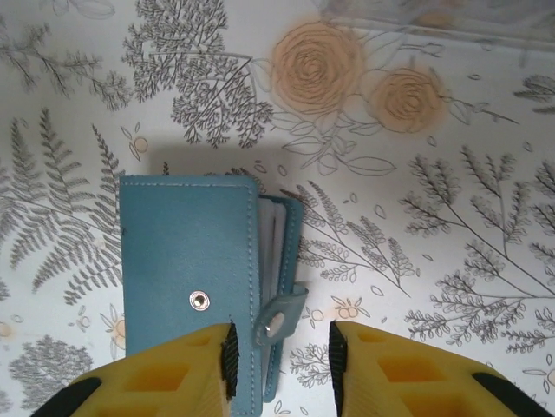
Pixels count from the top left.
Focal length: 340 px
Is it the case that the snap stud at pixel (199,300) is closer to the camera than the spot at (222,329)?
No
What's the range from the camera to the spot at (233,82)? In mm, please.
I'd say 155 mm.
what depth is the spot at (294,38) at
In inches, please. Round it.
Around 6 in.
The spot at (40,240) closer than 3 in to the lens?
No
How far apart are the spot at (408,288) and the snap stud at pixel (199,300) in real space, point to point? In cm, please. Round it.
About 9 cm, straight-line.
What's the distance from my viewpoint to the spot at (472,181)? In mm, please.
Its depth is about 143 mm.
